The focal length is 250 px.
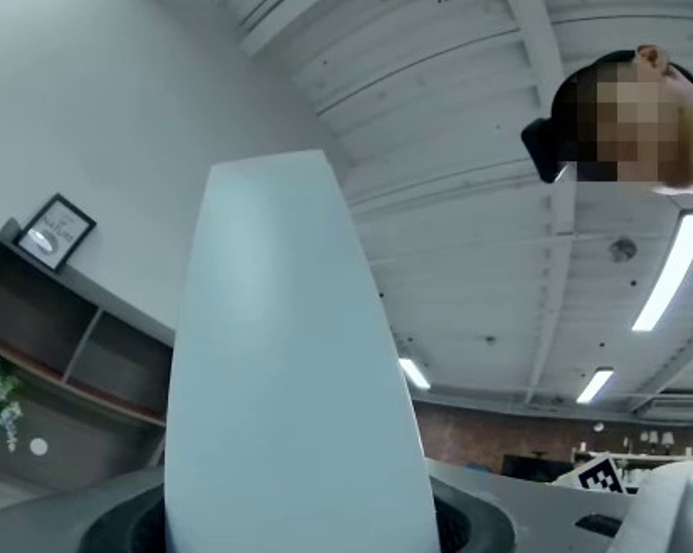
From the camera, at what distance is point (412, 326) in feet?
11.355

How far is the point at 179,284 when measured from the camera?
2.411 feet

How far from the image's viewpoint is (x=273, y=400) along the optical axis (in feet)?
0.239

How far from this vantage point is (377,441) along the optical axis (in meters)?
0.069

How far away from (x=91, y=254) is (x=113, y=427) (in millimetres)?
525

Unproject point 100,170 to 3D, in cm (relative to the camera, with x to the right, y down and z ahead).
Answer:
(-72.2, -37.6, 55.8)

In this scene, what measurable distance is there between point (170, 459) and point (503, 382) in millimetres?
5154

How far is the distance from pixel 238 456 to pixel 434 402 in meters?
5.689

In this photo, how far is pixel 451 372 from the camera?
168.52 inches

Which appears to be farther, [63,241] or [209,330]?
[63,241]

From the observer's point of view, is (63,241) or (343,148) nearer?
(63,241)

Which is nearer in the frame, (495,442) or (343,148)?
(343,148)

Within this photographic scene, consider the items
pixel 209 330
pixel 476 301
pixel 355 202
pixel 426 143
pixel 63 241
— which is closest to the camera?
pixel 209 330

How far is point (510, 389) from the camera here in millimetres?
4139

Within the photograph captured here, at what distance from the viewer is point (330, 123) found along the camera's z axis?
64.52 inches

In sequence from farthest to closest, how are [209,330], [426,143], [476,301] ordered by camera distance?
[476,301] > [426,143] > [209,330]

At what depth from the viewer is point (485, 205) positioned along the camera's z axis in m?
1.834

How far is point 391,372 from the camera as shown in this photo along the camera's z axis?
0.274 feet

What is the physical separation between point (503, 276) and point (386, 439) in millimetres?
2661

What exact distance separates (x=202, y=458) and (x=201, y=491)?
0.011 metres

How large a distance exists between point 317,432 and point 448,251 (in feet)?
7.936

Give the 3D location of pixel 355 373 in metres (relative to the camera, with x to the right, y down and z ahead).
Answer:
(0.004, 0.032, 0.082)

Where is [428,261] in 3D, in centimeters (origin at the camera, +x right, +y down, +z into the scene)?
(77.3, -15.4, 246.8)
